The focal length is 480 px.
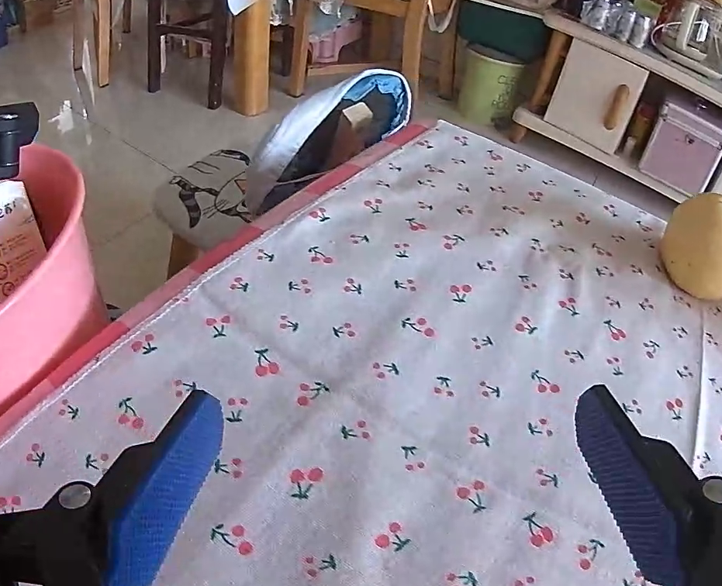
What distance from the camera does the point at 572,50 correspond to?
1.132 metres

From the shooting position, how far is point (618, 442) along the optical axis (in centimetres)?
8.3

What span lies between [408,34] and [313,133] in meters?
0.960

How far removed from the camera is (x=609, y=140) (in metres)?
1.212

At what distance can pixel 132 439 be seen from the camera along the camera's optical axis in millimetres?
200

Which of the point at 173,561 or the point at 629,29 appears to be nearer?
the point at 173,561

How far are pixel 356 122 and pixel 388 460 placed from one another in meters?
0.374

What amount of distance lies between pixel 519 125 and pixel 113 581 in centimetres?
154.3

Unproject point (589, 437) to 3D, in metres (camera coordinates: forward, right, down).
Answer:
(0.097, 0.051, 0.034)

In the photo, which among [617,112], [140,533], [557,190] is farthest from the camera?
[617,112]

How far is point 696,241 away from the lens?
288 millimetres

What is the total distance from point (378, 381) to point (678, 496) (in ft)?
0.598

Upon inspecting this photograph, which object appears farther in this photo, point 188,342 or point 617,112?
point 617,112

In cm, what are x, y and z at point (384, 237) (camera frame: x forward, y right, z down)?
(32.1, 1.6, -3.7)

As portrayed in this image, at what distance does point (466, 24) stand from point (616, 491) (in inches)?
62.79

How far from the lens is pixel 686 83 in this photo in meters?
0.985

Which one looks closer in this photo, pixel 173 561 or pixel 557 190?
pixel 173 561

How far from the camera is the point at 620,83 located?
3.602 ft

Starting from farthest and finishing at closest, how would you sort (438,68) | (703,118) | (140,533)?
(438,68), (703,118), (140,533)

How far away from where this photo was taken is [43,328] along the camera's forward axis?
21.4cm

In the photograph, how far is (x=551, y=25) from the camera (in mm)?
1125

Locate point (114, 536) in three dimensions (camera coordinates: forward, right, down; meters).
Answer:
(0.064, -0.041, 0.040)

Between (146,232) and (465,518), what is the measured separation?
3.230 ft
